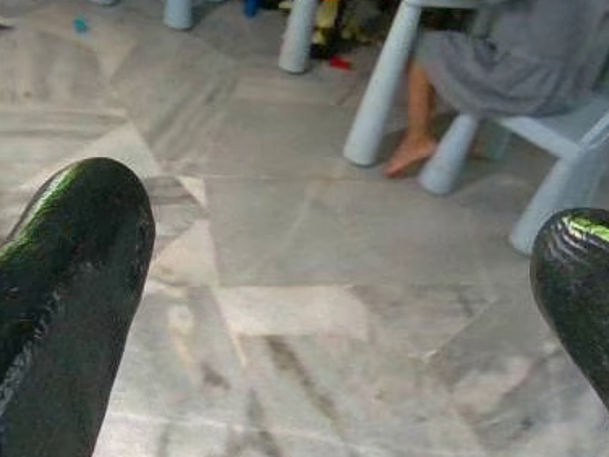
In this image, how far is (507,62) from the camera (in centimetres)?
132.9

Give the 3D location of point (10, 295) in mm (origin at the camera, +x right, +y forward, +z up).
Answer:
(-30, 68, -7)

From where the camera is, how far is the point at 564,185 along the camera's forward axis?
1380 mm

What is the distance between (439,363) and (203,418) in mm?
434

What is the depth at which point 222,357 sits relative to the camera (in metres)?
1.11

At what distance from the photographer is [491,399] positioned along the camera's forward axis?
116.7 centimetres

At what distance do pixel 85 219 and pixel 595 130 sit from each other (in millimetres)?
1388

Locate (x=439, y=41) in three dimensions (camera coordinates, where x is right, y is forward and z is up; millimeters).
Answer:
(286, 1375, 398)

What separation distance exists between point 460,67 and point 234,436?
0.85 meters

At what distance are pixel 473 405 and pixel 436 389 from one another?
0.222 feet

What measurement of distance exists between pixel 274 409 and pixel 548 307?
1.00 m

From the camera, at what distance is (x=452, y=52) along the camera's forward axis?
1366 millimetres

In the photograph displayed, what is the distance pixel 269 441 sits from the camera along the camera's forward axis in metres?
1.02

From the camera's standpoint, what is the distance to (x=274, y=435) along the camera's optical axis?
1.03 meters

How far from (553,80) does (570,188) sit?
9.89 inches

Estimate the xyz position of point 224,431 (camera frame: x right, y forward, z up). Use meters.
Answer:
(-0.121, 1.016, -0.303)

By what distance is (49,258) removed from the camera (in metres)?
0.07

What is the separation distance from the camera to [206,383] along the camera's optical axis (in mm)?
1067
